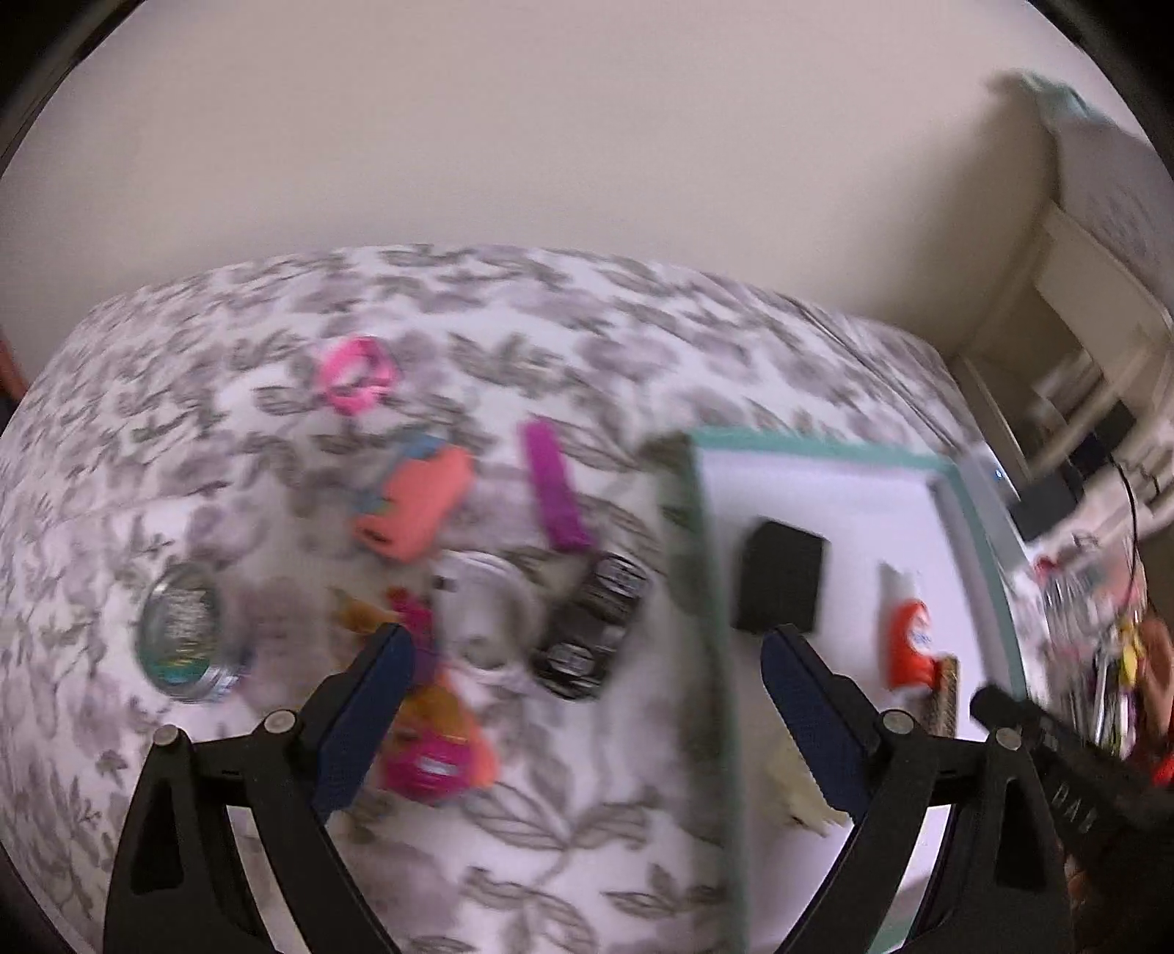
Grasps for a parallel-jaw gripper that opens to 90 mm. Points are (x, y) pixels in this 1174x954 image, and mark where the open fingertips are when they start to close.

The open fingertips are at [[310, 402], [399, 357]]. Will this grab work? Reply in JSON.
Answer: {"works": true}

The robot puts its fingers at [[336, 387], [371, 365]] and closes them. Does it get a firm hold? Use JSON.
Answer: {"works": false, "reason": "too_narrow"}

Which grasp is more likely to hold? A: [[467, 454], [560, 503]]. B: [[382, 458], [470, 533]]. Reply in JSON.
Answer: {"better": "B", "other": "finger_hits_object"}

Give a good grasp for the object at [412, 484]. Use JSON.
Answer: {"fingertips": [[371, 482], [461, 528]]}

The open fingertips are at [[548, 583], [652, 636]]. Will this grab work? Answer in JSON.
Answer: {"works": true}

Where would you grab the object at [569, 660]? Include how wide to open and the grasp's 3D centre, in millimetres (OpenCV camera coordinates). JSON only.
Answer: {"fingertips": [[534, 605], [638, 658]], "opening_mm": 53, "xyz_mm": [0, 57, 195]}

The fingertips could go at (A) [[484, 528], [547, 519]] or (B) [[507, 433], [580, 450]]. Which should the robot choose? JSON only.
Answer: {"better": "B", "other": "finger_hits_object"}

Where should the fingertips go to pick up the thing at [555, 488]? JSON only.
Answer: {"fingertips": [[514, 498], [593, 494]]}

